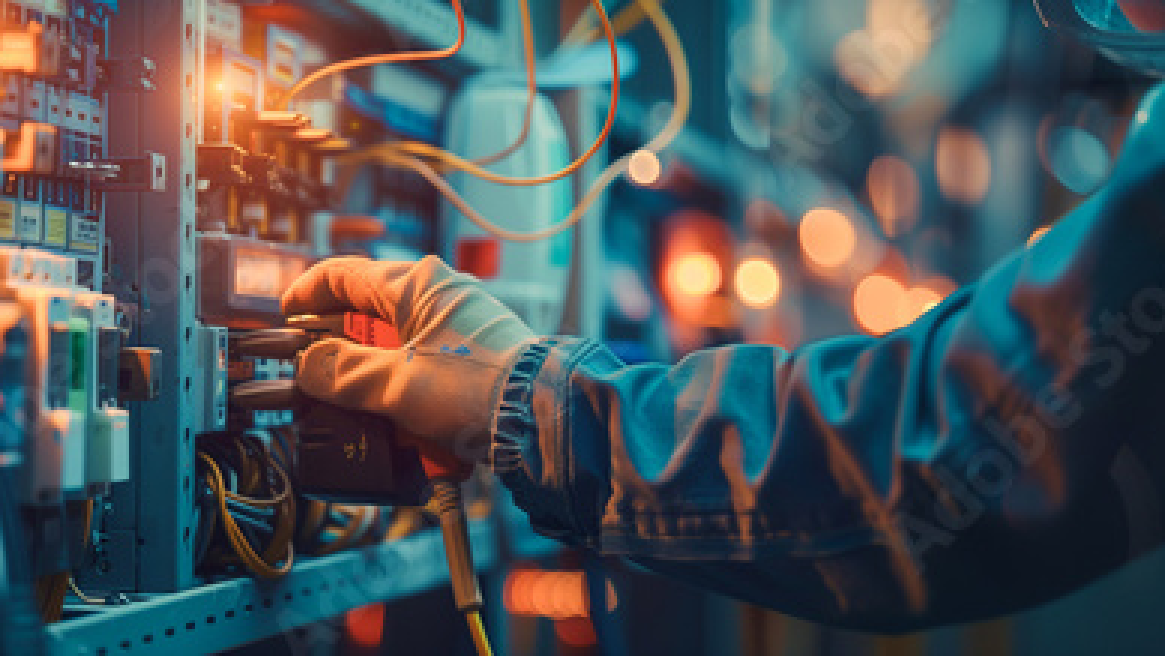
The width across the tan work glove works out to 101 mm.
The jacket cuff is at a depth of 1012 mm.
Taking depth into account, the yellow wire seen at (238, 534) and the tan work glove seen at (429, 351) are 184 mm apart.
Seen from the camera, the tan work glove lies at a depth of 1060 mm.
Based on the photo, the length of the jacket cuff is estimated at 118 mm.
